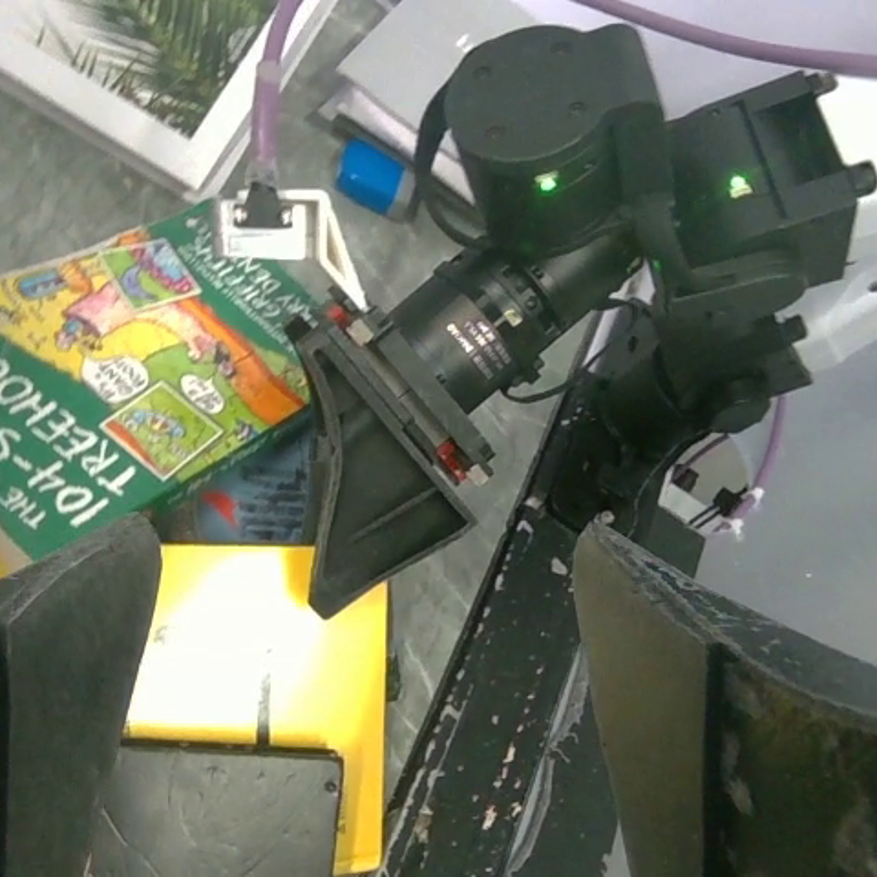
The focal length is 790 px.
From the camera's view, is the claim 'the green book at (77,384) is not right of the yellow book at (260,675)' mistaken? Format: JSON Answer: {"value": "no"}
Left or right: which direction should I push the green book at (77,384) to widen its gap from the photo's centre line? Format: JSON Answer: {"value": "left"}
